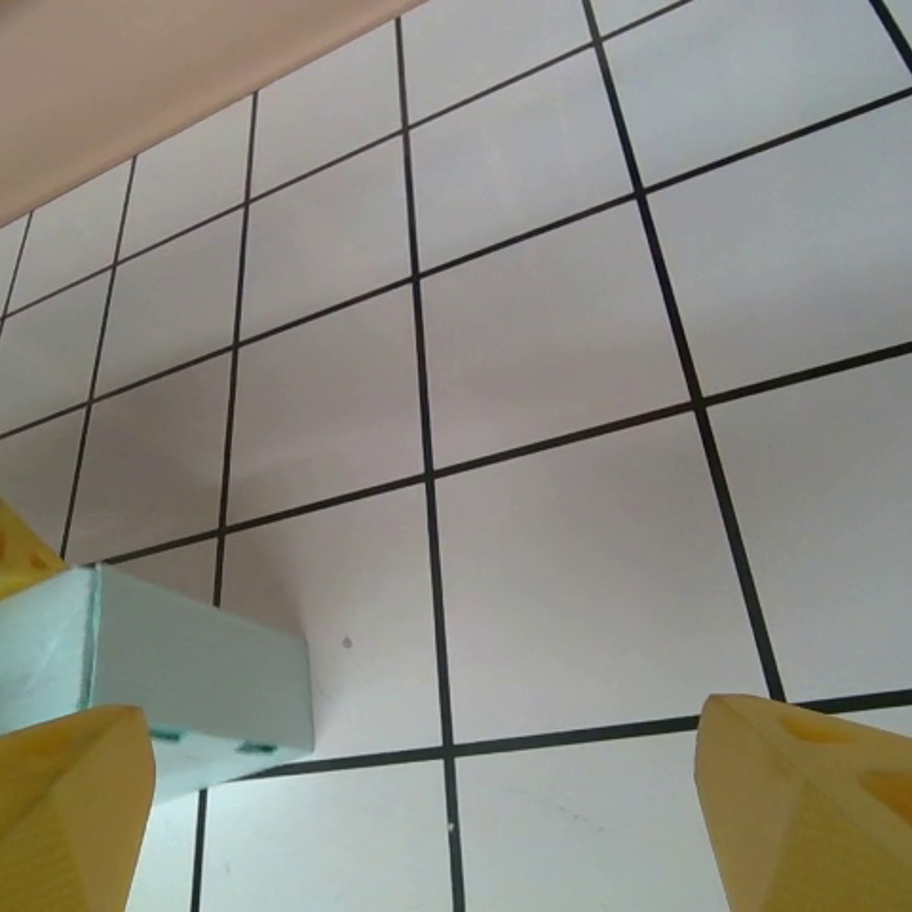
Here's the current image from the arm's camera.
How far do I shift left or right to line up with the box near column 103, row 665?
(A) 80 millimeters to the right
(B) 80 millimeters to the left
Answer:
B
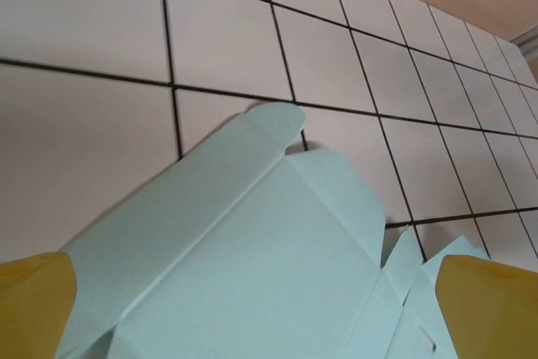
How far do I shift left or right to line up with the sheet near column 261, row 275 (mm)? No need to be exact.
Answer:
4 millimeters to the right.
